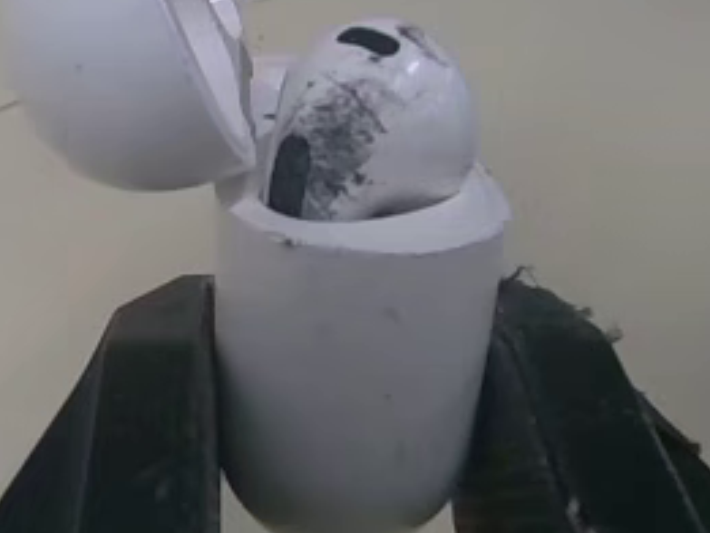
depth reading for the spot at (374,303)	7.0 cm
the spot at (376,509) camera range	7.9 cm
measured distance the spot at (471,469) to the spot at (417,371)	1.3 cm
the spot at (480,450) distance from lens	8.1 cm
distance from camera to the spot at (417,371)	7.3 cm
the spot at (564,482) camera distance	6.7 cm
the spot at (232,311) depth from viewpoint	7.4 cm
